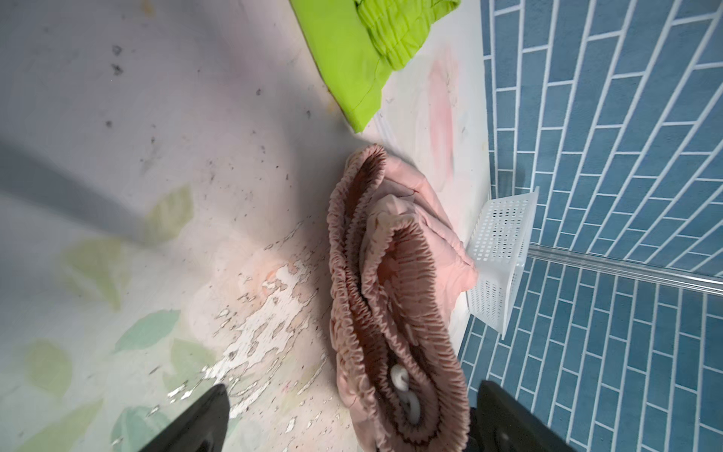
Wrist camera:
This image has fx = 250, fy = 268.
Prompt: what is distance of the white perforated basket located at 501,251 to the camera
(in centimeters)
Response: The distance from the camera to the white perforated basket located at 501,251 is 55.0 cm.

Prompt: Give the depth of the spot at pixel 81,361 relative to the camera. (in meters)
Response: From where the picture was taken, the spot at pixel 81,361 is about 0.107 m away.

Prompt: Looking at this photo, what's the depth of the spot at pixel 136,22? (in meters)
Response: Relative to the camera, the spot at pixel 136,22 sits at a depth of 0.100 m.

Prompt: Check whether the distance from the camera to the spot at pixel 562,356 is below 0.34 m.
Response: No.

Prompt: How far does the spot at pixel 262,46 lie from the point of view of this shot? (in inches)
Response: In this image, the depth of the spot at pixel 262,46 is roughly 5.5 in.

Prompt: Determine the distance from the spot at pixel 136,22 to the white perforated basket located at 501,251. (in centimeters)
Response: distance from the spot at pixel 136,22 to the white perforated basket located at 501,251 is roughly 61.5 cm

